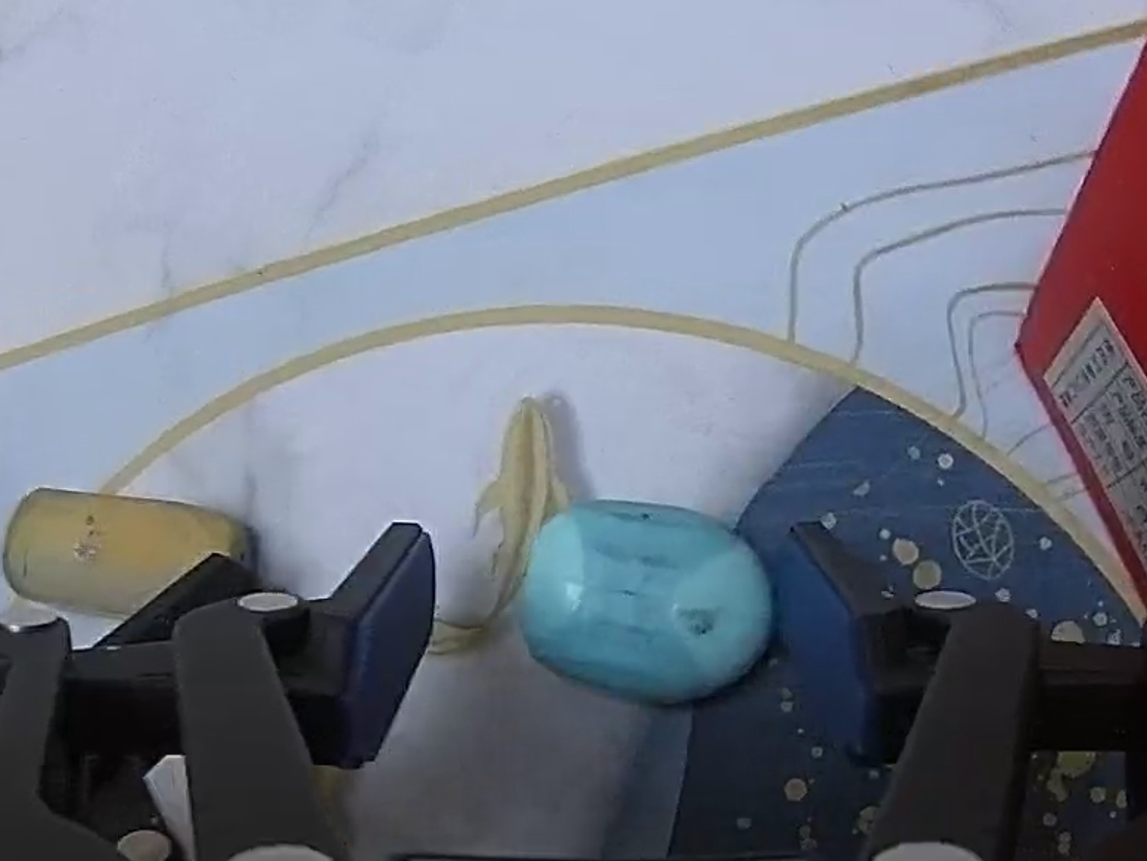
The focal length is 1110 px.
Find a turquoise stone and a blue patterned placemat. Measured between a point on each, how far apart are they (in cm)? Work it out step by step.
Turquoise stone: at (645, 603), depth ≈ 14.2 cm
Blue patterned placemat: at (898, 490), depth ≈ 16.7 cm
Difference in the image plane ≈ 4.2 cm
Depth difference = 16.7 - 14.2 = 2.5 cm
Total distance = √(difference in the image plane² + depth difference²) = √(4.2² + 2.5²) = 4.9 cm
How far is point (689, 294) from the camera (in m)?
0.198
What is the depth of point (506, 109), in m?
0.219
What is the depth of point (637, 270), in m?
0.201
